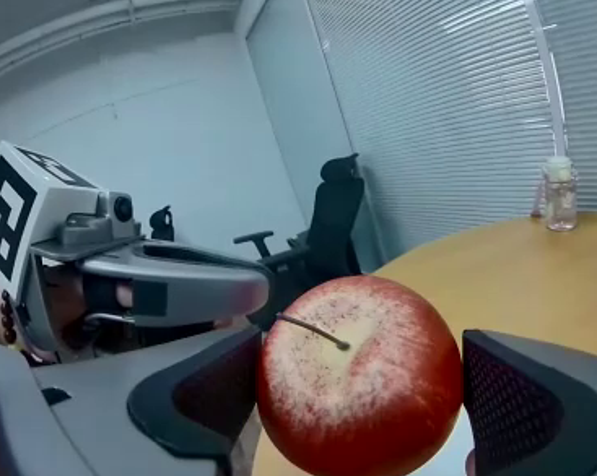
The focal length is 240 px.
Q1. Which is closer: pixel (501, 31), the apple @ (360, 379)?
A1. apple @ (360, 379)

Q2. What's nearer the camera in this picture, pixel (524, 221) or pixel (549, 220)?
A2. pixel (549, 220)

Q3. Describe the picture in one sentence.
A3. A gripper holds a red apple over a light wooden table in a room with a black office chair and window blinds.

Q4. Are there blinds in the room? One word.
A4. Yes

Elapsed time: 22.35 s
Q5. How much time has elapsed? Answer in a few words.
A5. 22.35 s

